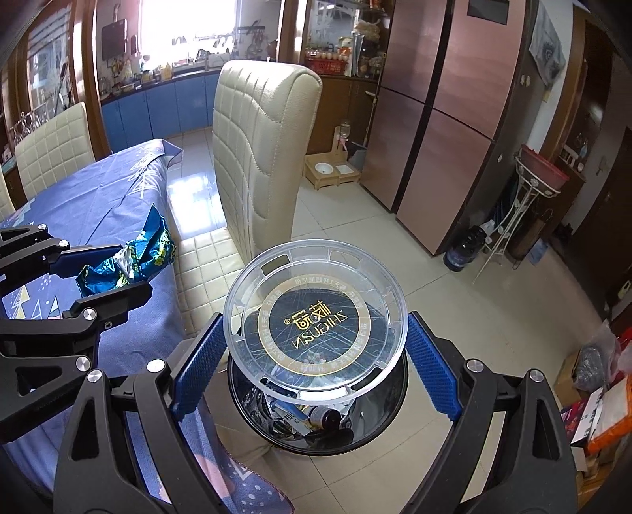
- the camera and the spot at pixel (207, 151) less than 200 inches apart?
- yes
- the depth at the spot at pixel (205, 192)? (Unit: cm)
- 166.8 centimetres
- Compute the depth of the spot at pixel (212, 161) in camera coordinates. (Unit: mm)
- 2006 millimetres
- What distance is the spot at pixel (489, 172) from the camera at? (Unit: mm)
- 967 millimetres
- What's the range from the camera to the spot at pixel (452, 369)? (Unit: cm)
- 6.8 centimetres
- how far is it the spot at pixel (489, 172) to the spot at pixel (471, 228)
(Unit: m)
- 0.456 metres
